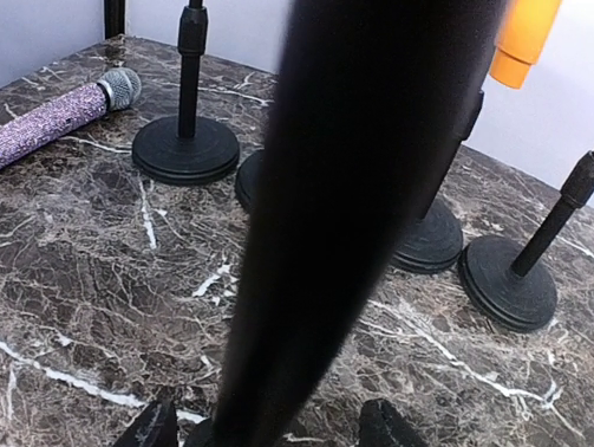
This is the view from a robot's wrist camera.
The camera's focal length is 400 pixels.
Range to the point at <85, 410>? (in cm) 19.7 centimetres
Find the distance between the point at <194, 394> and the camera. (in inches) 8.8 inches
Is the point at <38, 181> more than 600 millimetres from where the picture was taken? no
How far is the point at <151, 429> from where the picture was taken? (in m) 0.076 metres
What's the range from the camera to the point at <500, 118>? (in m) 0.529 metres
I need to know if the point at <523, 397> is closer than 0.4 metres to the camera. yes
